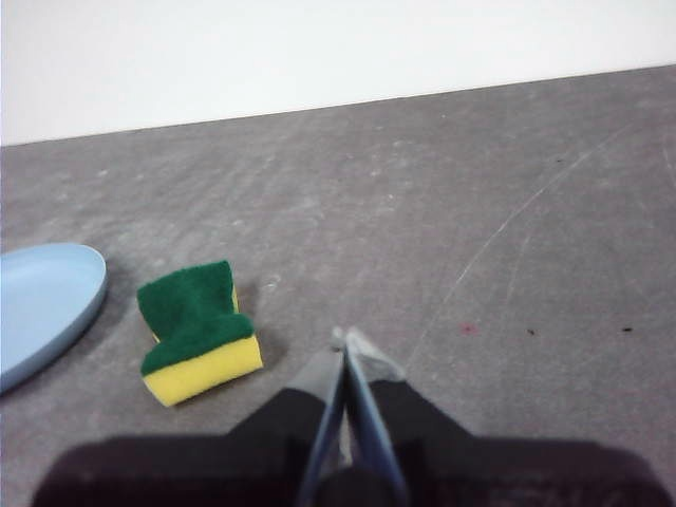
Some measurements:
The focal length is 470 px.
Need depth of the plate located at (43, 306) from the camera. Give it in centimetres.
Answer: Depth: 40.4 centimetres.
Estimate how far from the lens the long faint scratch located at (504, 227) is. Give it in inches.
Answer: Estimated at 15.5 inches.
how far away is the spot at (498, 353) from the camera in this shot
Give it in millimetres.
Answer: Close to 283 millimetres.
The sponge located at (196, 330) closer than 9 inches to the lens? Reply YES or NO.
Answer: NO
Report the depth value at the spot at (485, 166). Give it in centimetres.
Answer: Its depth is about 49.5 centimetres.
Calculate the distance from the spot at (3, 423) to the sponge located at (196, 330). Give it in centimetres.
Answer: Approximately 14.3 centimetres.
